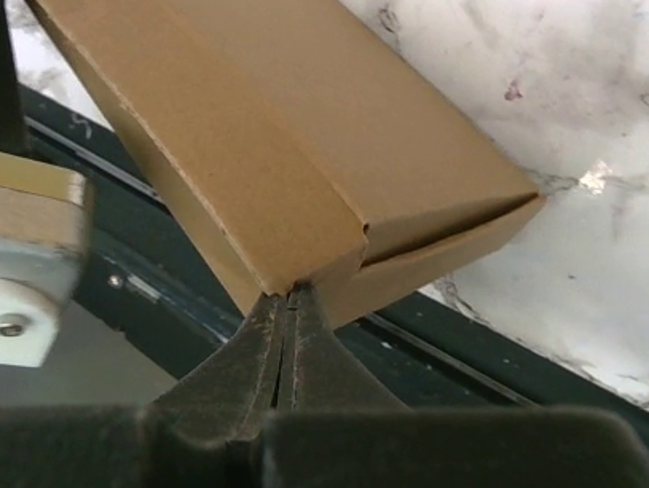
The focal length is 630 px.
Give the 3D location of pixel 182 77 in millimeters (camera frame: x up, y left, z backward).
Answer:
(48, 40, -176)

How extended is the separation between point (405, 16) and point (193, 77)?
0.139 meters

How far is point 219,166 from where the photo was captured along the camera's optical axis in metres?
0.158

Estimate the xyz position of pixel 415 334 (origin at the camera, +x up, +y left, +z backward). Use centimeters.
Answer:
(-4.7, -4.8, -33.3)

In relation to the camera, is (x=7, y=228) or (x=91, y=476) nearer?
(x=91, y=476)

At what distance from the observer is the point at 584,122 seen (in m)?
0.247

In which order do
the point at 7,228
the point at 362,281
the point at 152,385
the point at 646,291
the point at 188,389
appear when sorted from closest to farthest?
the point at 188,389, the point at 7,228, the point at 362,281, the point at 646,291, the point at 152,385

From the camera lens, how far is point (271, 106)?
0.177m

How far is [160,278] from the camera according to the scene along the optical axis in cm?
44.7

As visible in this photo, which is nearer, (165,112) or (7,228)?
(7,228)

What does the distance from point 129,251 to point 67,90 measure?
0.130m

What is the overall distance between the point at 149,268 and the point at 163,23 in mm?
289

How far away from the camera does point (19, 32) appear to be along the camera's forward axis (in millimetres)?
477

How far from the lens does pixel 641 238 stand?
0.811 feet

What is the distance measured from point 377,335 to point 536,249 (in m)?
0.107

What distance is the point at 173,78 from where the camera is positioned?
17.5 cm

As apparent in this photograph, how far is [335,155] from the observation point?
0.576 ft

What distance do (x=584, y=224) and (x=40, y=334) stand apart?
212 mm

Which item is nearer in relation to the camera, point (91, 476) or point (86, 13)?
point (91, 476)

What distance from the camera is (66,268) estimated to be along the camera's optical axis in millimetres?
125

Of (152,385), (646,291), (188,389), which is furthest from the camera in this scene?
(152,385)

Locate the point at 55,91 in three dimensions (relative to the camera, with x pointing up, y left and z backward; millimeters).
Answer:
(117, 207, -470)

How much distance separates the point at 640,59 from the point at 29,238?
0.216 meters
